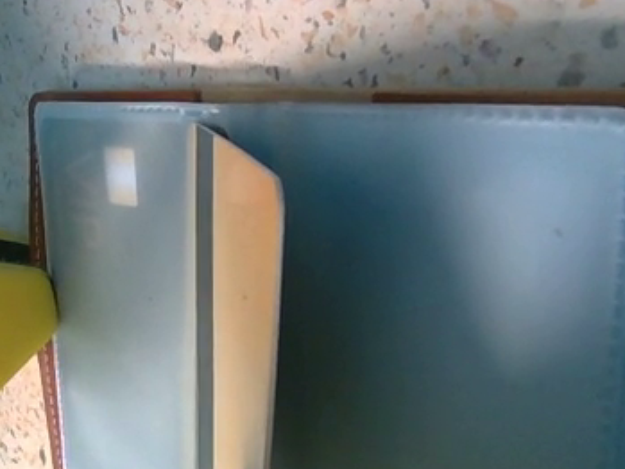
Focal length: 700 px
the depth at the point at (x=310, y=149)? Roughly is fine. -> About 10 centimeters.
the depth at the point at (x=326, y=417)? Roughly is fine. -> About 11 centimeters.
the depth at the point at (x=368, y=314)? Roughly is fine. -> About 10 centimeters.
